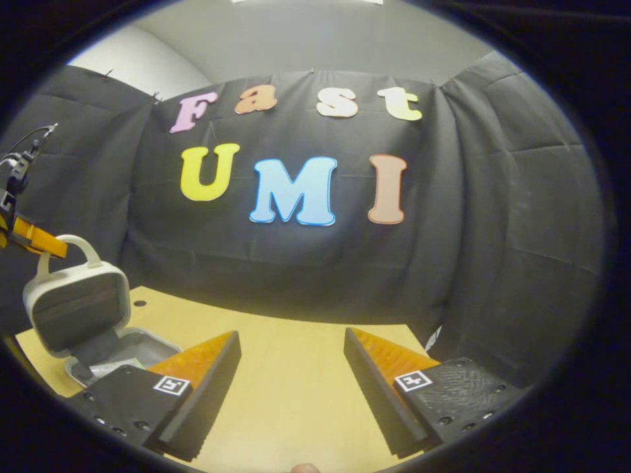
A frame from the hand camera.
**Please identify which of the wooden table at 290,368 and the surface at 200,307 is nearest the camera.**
the wooden table at 290,368

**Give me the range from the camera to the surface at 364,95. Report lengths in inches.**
about 27.8 in

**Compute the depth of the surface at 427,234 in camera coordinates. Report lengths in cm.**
about 69.9 cm

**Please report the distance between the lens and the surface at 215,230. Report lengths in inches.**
about 30.6 in

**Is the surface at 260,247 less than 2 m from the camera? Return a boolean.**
true

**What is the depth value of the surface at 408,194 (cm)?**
about 71.9 cm

